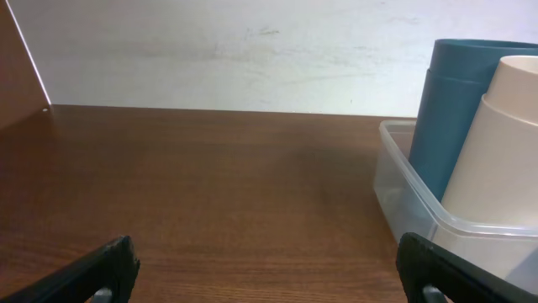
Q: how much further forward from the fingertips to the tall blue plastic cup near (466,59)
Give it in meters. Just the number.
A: 0.190
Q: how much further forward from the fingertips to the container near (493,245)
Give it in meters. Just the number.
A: 0.091
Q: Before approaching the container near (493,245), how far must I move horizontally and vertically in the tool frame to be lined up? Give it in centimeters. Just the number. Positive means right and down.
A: 18.0, 9.0
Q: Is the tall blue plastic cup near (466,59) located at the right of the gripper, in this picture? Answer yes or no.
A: yes
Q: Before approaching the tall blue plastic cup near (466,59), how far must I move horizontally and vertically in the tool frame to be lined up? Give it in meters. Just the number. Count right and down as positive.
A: 0.180, -0.039
